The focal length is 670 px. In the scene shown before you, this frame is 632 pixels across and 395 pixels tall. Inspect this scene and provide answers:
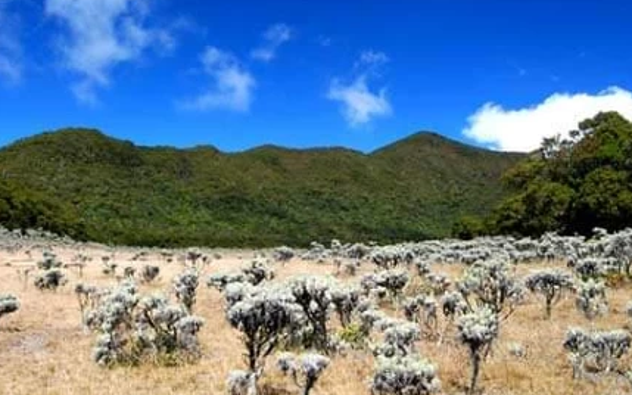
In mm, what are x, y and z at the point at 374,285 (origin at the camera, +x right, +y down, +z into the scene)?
(2328, 3471, 26716)

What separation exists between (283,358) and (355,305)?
873cm

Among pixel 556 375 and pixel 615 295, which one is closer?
pixel 556 375

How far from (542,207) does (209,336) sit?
1795 inches

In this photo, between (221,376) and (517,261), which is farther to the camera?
(517,261)

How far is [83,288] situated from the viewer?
93.4ft

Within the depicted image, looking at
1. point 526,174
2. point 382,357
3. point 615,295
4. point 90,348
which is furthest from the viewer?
point 526,174

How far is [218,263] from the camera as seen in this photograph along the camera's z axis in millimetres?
53064

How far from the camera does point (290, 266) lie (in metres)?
45.4

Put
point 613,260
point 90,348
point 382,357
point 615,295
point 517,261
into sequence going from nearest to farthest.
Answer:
point 382,357, point 90,348, point 615,295, point 613,260, point 517,261

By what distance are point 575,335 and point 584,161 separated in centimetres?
5163

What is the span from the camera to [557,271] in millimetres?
23147

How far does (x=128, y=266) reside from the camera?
45.1 m

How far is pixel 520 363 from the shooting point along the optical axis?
16.1m

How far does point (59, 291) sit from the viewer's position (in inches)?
1364

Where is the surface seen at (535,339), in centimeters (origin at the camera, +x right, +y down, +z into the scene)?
(616, 399, 1904)

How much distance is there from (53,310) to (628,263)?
25.4 meters

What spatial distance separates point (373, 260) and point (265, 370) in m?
25.0

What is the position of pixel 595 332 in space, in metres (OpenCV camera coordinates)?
(6.43, 3.10, 15.60)

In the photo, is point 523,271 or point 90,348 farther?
point 523,271

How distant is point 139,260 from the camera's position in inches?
2128

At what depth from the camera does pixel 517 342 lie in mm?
18432

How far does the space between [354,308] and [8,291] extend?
776 inches
